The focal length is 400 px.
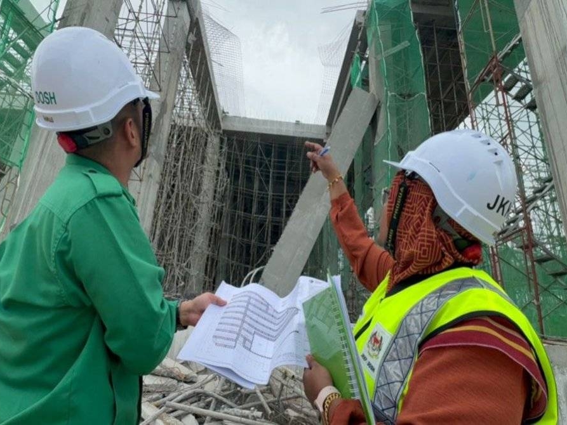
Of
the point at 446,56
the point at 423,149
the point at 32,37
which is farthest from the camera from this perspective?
the point at 446,56

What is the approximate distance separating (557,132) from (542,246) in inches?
135

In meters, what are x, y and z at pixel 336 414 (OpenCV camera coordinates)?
(0.12, 0.46, 0.91)

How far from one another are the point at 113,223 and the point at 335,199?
4.44ft

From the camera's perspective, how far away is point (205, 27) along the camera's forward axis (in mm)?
10636

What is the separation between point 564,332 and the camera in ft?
23.0

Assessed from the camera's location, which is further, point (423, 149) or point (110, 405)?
point (423, 149)

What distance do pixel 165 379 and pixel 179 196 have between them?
681cm

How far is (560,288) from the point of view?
24.9 feet

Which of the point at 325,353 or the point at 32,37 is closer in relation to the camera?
the point at 325,353

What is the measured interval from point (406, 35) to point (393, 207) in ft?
29.5

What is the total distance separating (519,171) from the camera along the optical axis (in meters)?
7.42

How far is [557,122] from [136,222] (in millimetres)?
4672

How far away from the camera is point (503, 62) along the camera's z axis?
8.73 meters

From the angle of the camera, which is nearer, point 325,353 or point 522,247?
point 325,353

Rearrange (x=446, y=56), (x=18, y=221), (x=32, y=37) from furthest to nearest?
(x=446, y=56) > (x=32, y=37) > (x=18, y=221)

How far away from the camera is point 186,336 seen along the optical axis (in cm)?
593

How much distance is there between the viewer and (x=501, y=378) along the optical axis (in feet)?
2.60

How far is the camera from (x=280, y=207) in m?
17.9

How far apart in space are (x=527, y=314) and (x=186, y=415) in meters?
6.92

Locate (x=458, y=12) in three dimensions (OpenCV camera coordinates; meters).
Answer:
(3.65, -4.19, 8.37)

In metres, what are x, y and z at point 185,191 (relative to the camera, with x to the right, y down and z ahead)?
(-2.72, -0.57, 11.01)

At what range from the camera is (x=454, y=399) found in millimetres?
772
